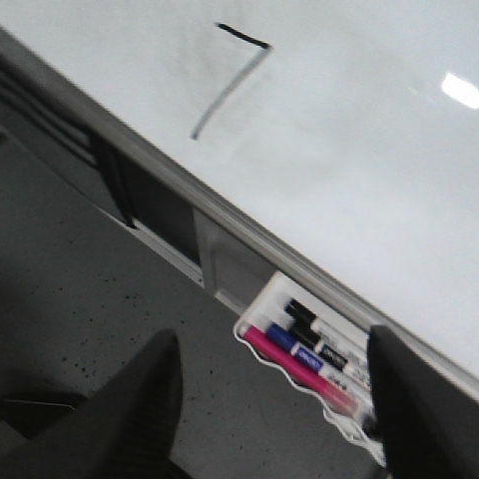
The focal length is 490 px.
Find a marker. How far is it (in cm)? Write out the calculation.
Pixel: (305, 376)
Edges: (241, 328), (355, 413)
Apparent span = sqrt((355 - 241)**2 + (413 - 328)**2) = 142 px
True span ~ 13.1 cm
Distance from the camera = focal length * true span / apparent span = 490 * 13.1 / 142 = 45.2 cm
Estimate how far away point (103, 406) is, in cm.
8.0
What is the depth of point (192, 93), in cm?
33.1
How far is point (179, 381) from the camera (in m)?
0.11
